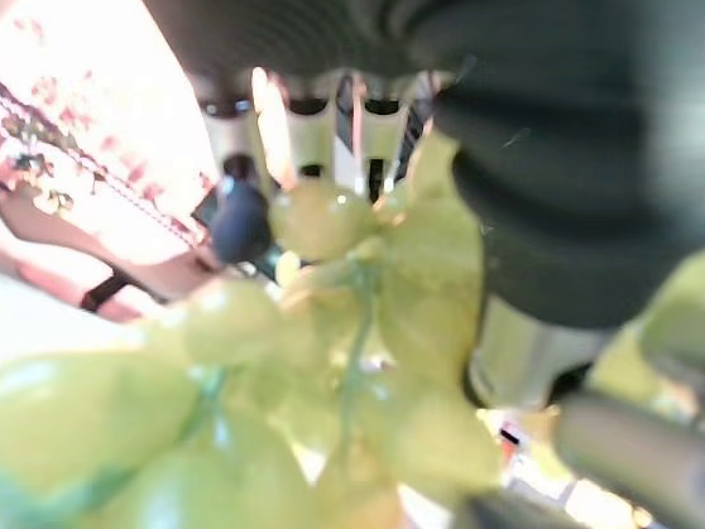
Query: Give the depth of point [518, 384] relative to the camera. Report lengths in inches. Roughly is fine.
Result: I'd say 3 in.
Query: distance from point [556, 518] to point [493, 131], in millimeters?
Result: That's roughly 76 mm.
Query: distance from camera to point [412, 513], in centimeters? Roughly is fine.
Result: Close to 8 cm.
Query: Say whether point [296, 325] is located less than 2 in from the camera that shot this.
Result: No
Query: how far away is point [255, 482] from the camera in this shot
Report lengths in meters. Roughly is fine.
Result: The depth is 0.06 m.
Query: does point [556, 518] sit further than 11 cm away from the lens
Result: No
